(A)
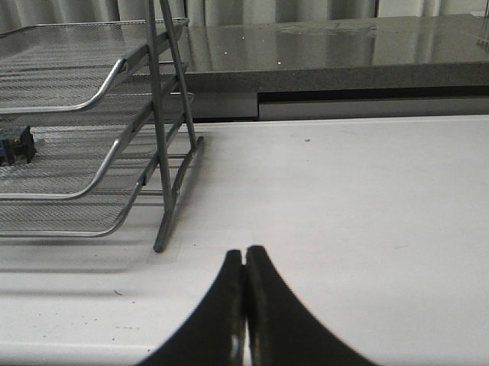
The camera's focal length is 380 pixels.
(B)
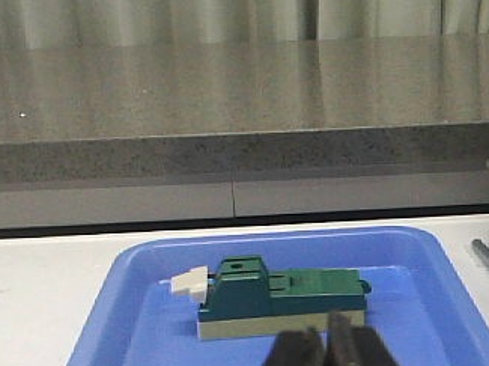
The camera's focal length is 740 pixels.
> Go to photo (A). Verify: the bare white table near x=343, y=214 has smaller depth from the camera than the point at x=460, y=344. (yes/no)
no
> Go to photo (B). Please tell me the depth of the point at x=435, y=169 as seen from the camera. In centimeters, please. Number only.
71.3
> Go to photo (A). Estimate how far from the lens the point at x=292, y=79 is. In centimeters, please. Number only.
64.8
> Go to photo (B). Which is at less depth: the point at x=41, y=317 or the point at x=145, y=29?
point at x=41, y=317
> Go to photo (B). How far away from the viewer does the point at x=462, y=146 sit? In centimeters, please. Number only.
70.2
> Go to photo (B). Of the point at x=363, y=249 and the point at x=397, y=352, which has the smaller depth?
point at x=397, y=352
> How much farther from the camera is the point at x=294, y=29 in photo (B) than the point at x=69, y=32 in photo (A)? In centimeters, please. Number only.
70.7
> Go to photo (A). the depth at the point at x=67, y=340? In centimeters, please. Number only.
30.4
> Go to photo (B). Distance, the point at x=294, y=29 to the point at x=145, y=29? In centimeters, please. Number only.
26.6
